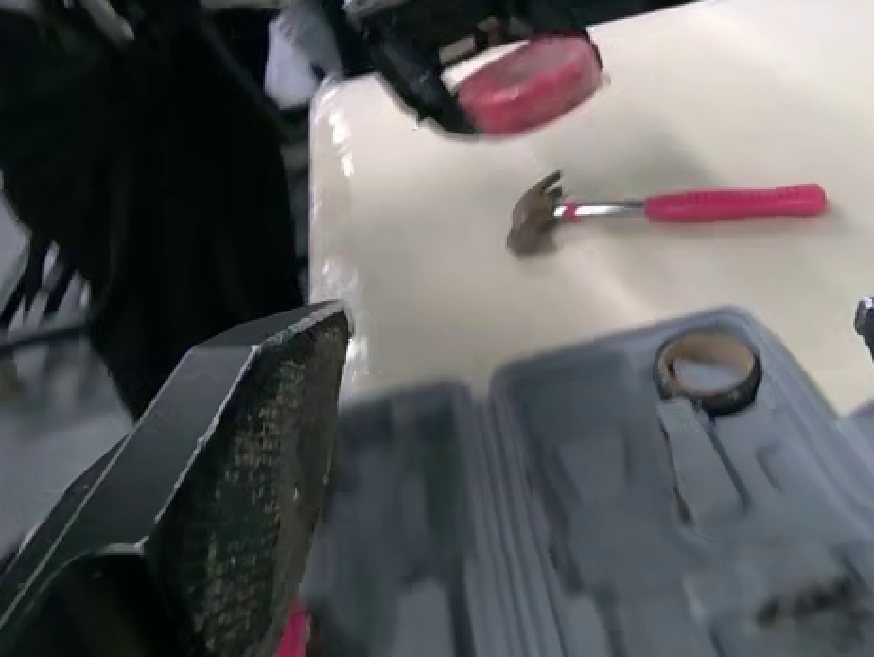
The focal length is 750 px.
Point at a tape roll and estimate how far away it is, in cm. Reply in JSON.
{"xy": [699, 347], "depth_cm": 31.6}
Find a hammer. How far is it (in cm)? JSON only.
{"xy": [543, 209], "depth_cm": 44.3}
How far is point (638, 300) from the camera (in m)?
0.376
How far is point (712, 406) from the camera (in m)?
0.291
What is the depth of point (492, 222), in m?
0.463
